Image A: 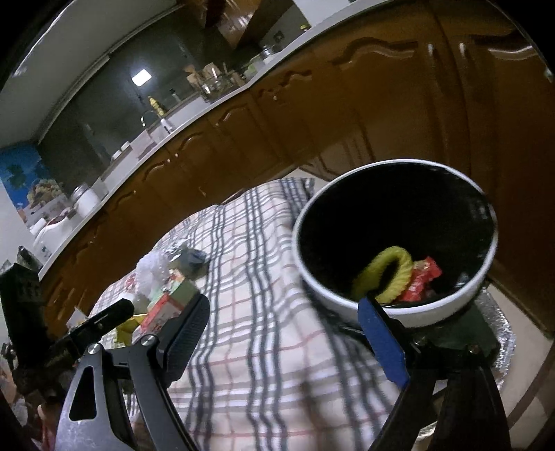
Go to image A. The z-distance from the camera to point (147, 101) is 1.453 meters.
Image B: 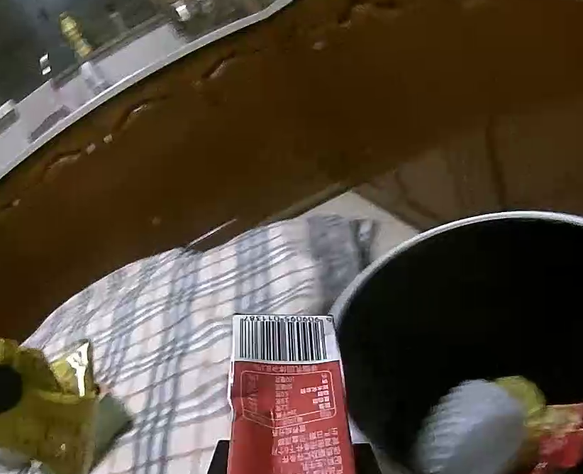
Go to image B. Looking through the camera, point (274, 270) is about 0.378 meters away.
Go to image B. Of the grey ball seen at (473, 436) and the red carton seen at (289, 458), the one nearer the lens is the red carton.
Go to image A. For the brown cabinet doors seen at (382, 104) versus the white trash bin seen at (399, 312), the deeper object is the brown cabinet doors.
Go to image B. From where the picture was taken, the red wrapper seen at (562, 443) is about 0.239 meters away.
